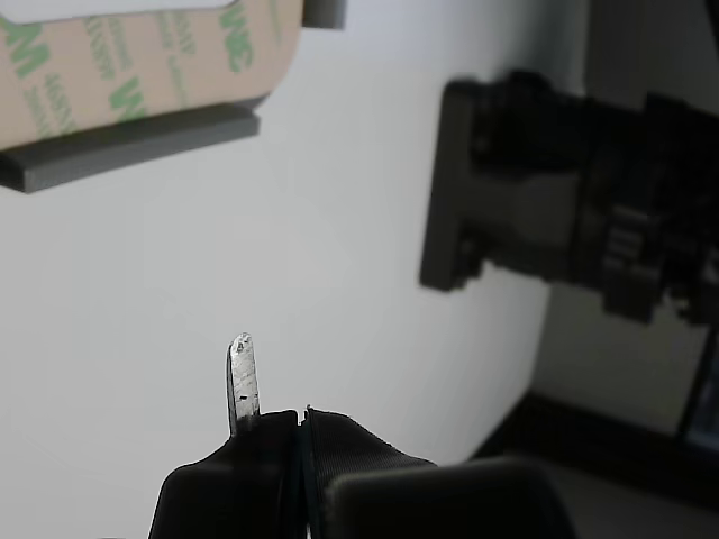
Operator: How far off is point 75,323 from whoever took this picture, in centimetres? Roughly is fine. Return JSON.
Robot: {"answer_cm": 24}
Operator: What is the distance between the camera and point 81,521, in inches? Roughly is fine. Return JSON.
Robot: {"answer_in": 10}
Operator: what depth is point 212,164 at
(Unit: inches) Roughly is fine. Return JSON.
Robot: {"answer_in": 11}
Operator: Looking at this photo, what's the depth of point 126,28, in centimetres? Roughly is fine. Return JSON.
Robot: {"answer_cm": 20}
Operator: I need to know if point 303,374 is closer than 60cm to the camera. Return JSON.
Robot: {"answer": true}
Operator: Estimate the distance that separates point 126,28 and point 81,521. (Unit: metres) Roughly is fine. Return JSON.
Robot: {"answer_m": 0.18}
